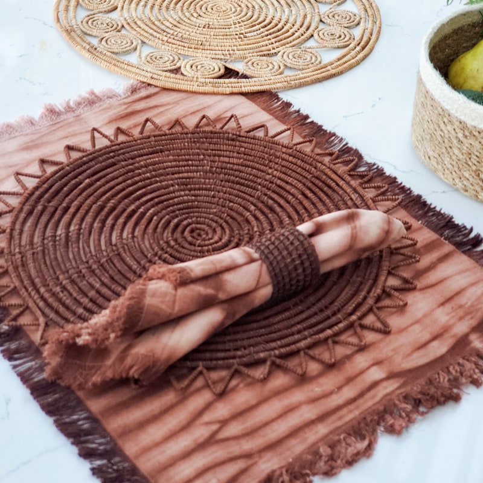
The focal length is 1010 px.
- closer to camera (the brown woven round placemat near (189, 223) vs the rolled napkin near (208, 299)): the rolled napkin
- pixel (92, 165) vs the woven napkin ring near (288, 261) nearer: the woven napkin ring near (288, 261)
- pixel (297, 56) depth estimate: 100.1 cm
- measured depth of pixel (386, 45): 104.4 cm
